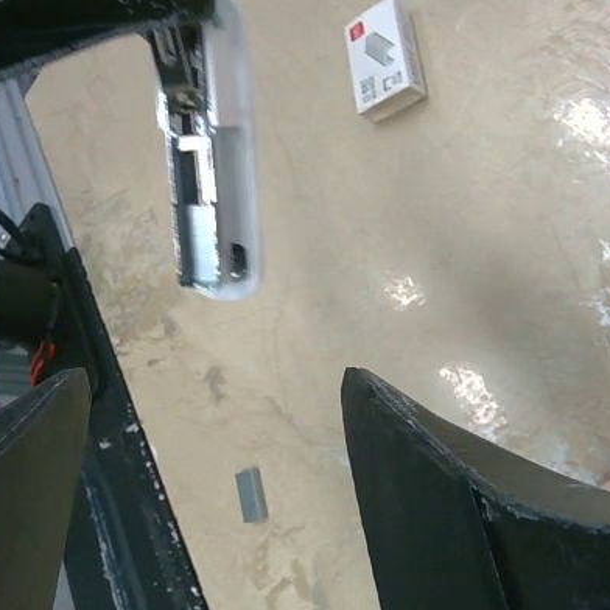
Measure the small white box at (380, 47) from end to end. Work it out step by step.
Actual span ≈ 5.7 cm
Edge pixels: (372, 6), (394, 113)
Apparent span = √((394 - 372)² + (113 - 6)²) = 109 px
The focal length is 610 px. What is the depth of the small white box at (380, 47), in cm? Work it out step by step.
Distance from the camera = focal length · actual span / apparent span = 610 · 5.7 / 109 = 31.9 cm
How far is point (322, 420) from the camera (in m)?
0.312
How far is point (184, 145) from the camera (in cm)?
19.9
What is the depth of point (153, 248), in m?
0.429
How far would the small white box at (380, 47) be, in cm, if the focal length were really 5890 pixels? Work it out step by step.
Distance from the camera = focal length · actual span / apparent span = 5890 · 5.7 / 109 = 308.0 cm
